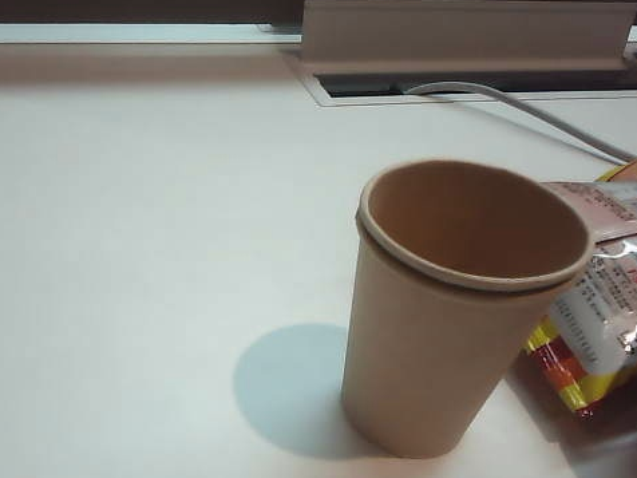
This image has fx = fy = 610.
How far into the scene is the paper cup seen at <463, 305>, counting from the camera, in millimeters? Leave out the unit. 180
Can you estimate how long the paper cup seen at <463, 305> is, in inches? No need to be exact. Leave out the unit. 4
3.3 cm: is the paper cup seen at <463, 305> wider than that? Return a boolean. true
